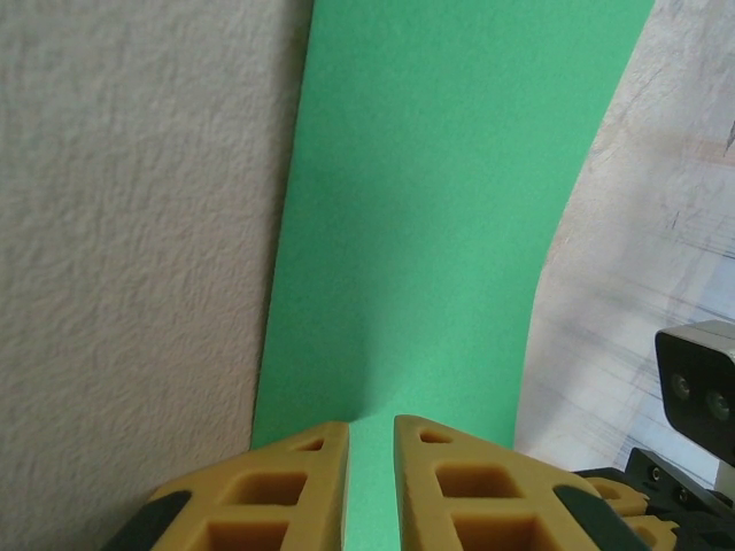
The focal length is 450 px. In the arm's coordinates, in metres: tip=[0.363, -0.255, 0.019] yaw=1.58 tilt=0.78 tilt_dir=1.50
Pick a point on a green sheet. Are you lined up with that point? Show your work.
Green sheet: pixel (450, 115)
Going straight down, the gripper lands at: (358, 429)
Error right in the picture ≈ 0.022 m
Error up in the picture ≈ 0.062 m
Picture right, in the arm's axes = (cos(yaw), sin(yaw)) = (cos(1.58), sin(1.58)) = (-0.009, 1.000)
Picture up, in the arm's axes = (-sin(yaw), cos(yaw)) = (-1.000, -0.009)
Move = error right * picture right + error up * picture up = 0.022 * (-0.009, 1.000) + 0.062 * (-1.000, -0.009) = (-0.062, 0.021) m
New position = tip + move = (0.363, -0.255) + (-0.062, 0.021) = (0.301, -0.234) m
Length of the move = sqrt((-0.062)^2 + 0.021^2) = 0.065 m
Lined up (within 0.02 m)? 0.065 >= 0.02, so no
